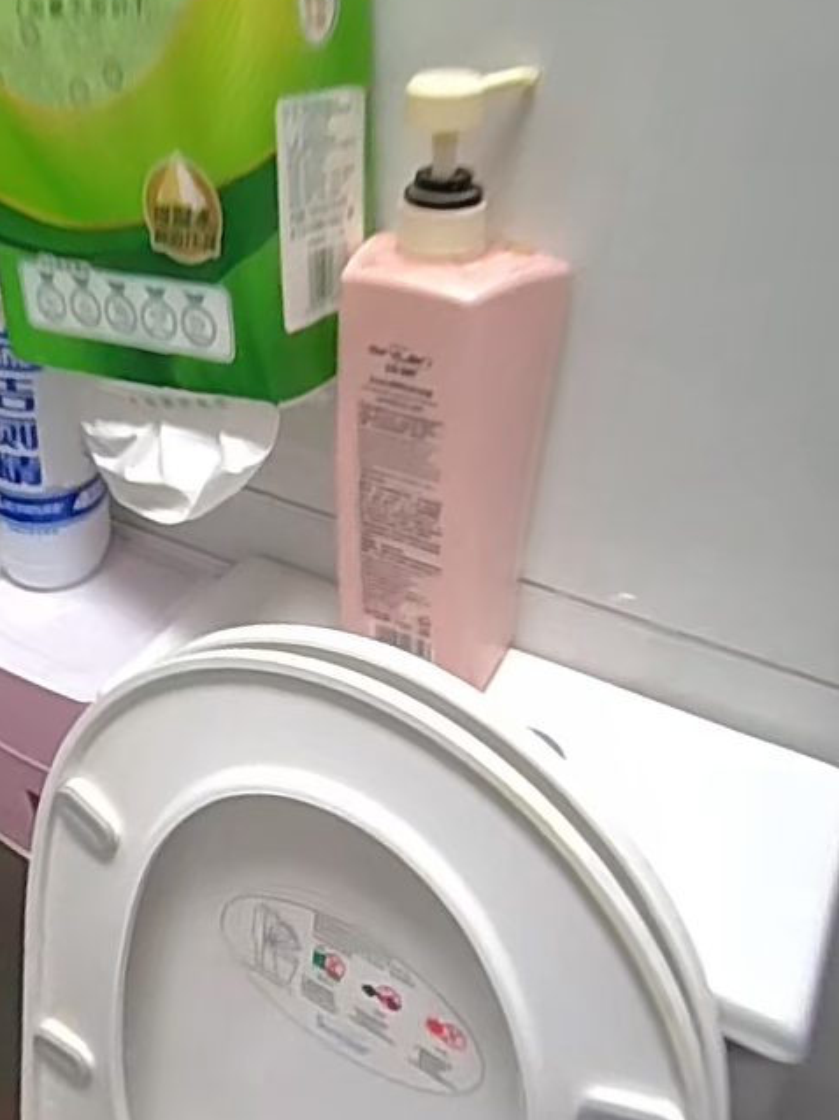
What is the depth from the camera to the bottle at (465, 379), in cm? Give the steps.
Edges: (461, 70), (442, 668)
Physical size across the line of sight ≈ 26.4 cm
Apparent size = √((461 - 442)² + (668 - 70)²) = 598 px
Focal length ≈ 990 px
Distance from the camera = focal length × physical size / apparent size = 990 × 26.4 / 598 = 43.7 cm
